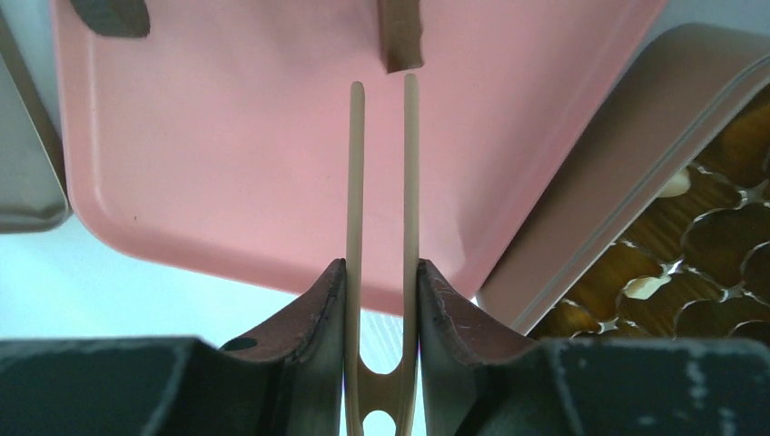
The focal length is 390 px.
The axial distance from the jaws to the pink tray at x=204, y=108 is 3 inches.
